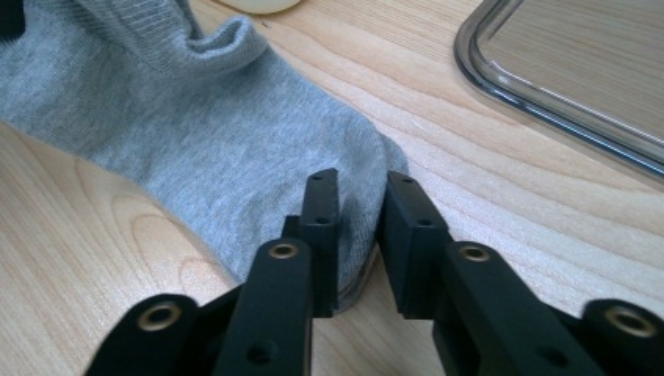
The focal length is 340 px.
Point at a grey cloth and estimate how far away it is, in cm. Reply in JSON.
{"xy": [180, 105], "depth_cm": 13.2}
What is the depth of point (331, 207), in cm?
7.7
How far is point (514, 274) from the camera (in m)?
0.061
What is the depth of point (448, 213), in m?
0.117
